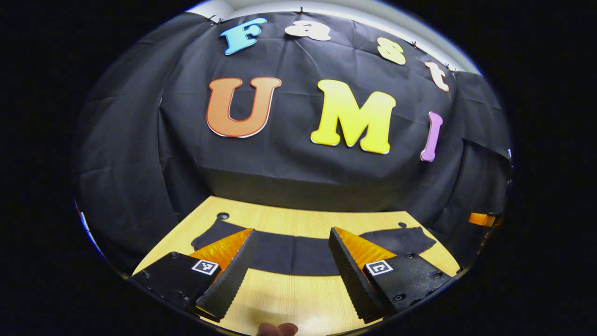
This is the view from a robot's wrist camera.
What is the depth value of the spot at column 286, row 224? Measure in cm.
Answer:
roughly 54.7 centimetres
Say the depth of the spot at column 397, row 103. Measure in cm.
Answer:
roughly 48.0 centimetres
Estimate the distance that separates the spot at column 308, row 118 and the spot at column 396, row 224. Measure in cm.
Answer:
roughly 69.6 centimetres
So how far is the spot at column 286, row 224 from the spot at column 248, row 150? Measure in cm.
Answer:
roughly 36.0 centimetres
